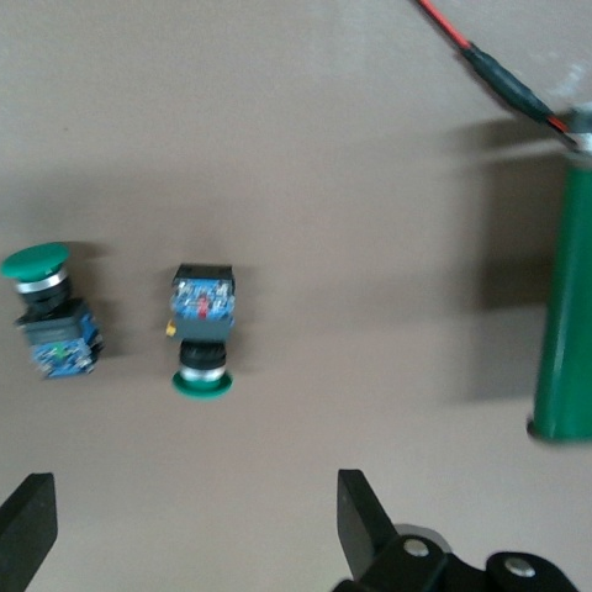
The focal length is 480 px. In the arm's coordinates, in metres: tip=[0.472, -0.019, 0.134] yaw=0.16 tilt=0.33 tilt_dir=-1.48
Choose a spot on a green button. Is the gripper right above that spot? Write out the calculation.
Green button: pixel (32, 264)
Where the gripper would land: (215, 322)
Error right in the picture ≈ -0.100 m
Error up in the picture ≈ 0.037 m
Picture right, in the arm's axes = (cos(yaw), sin(yaw)) = (cos(0.16), sin(0.16)) = (0.987, 0.159)
Picture up, in the arm's axes = (-sin(yaw), cos(yaw)) = (-0.159, 0.987)
Move = error right · picture right + error up · picture up = -0.100 · (0.987, 0.159) + 0.037 · (-0.159, 0.987) = (-0.105, 0.021) m
Target = tip + move = (0.472, -0.019) + (-0.105, 0.021) = (0.367, 0.002) m
Length of the move = √((-0.105)² + 0.021²) = 0.107 m
Lined up (within 0.02 m)? 0.107 ≥ 0.02, so no
